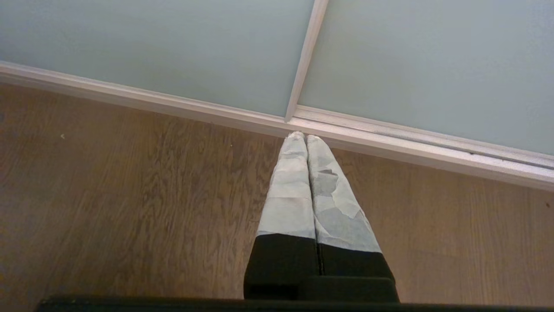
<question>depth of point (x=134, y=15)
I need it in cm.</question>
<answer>42.2cm</answer>
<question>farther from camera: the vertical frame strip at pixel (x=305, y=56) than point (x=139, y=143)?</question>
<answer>no</answer>
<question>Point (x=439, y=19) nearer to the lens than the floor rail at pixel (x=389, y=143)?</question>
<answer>yes</answer>
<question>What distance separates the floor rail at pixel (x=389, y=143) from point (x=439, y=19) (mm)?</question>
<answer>382mm</answer>
